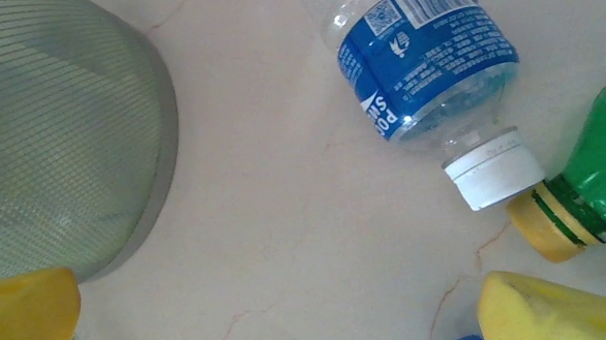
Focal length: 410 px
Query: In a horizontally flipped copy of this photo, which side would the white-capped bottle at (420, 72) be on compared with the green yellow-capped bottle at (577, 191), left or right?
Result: Right.
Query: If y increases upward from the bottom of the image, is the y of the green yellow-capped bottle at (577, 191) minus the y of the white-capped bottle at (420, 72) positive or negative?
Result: Negative.
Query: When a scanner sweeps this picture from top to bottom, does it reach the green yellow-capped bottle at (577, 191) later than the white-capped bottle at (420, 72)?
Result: Yes.
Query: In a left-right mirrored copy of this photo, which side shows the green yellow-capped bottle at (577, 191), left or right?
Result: Left.
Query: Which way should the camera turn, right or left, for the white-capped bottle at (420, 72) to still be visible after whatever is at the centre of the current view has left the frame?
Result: Right.
